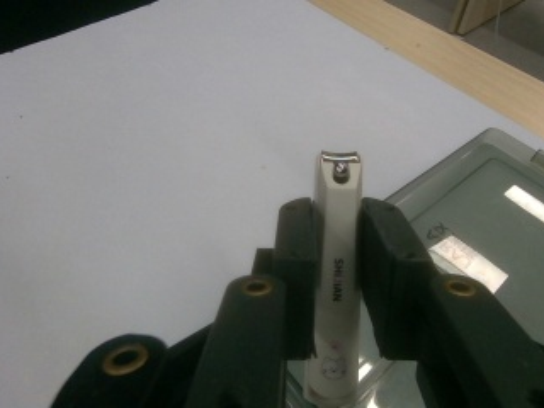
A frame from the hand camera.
Operator: Find out if the spot at x=514, y=203 is farther than 300 millimeters from the camera
Options: Yes | No
Robot: No
Operator: does the white nail clipper at x=337, y=247 sit further than 40 millimeters away from the lens
Options: No | Yes
Robot: Yes
Operator: Report the depth value at the spot at x=145, y=148.
Options: 253 millimeters | 502 millimeters
Robot: 253 millimeters
Operator: Does the spot at x=475, y=181 or the spot at x=334, y=136 sit farther from the camera?
Options: the spot at x=475, y=181 | the spot at x=334, y=136
Robot: the spot at x=334, y=136
Operator: In this picture, how far from the camera is the spot at x=220, y=208?
Options: 428 millimeters | 223 millimeters
Robot: 223 millimeters
Operator: Let me know the depth of the spot at x=427, y=79.
Options: 1306 millimeters | 285 millimeters | 610 millimeters
Robot: 285 millimeters
